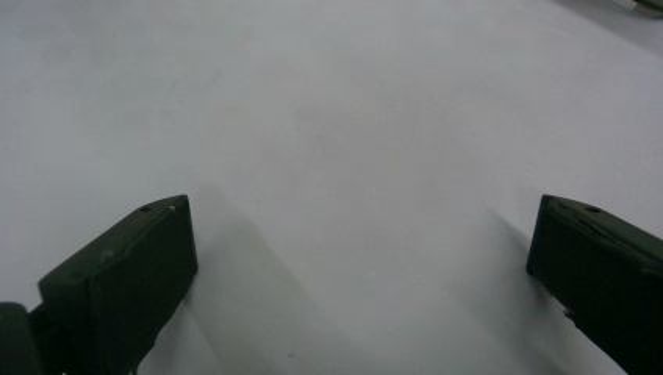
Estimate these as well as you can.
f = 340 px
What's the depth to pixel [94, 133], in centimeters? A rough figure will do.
About 12 cm
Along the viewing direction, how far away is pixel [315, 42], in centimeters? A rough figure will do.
About 14 cm
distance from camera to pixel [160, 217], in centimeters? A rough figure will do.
About 7 cm
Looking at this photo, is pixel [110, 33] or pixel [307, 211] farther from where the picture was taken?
Pixel [110, 33]
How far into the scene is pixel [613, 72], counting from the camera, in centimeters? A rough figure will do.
About 13 cm
